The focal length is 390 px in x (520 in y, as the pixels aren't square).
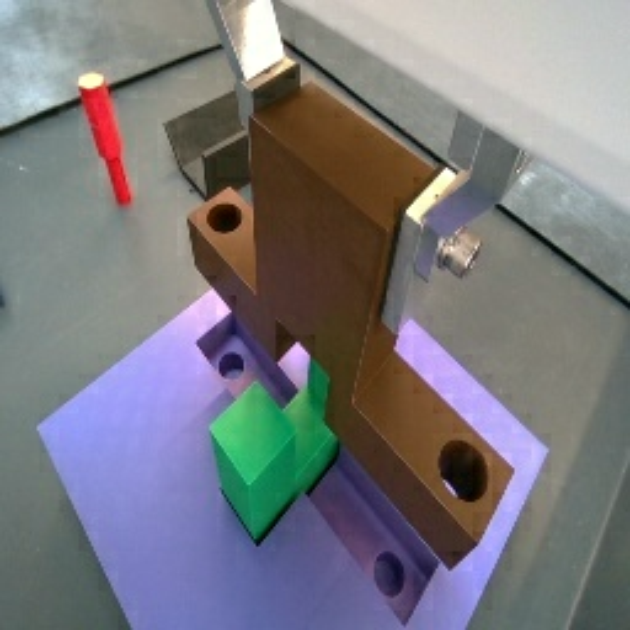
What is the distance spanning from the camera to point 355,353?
14.9 cm

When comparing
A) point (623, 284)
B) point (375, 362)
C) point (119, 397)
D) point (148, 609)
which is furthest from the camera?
point (623, 284)

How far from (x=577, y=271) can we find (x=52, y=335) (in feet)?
1.71

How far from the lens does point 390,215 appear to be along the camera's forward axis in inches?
4.55

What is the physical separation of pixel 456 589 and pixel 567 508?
14.2 cm

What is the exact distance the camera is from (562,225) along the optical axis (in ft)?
1.38

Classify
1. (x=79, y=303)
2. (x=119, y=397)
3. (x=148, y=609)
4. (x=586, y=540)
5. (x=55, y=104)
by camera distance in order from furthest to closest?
1. (x=55, y=104)
2. (x=79, y=303)
3. (x=586, y=540)
4. (x=119, y=397)
5. (x=148, y=609)

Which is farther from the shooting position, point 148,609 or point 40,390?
point 40,390

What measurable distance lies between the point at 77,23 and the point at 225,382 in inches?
17.67

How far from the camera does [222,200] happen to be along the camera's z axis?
22.9 centimetres

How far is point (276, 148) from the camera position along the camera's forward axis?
135 mm

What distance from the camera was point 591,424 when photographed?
1.067 feet

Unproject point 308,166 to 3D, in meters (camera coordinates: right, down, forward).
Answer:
(0.000, -0.037, 0.126)

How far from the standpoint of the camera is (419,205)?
11.1cm

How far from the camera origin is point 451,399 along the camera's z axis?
0.26 meters

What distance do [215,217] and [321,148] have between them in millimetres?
115

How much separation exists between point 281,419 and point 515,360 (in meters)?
0.26

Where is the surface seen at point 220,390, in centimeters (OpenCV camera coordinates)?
(-5.7, 3.6, 25.3)

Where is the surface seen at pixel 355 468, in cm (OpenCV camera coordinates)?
(3.0, 7.1, 24.2)

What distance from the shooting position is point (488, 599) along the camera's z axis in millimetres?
254

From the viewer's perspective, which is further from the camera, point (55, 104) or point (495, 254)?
point (55, 104)

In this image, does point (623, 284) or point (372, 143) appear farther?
point (623, 284)

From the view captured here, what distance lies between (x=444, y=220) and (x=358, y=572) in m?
0.16
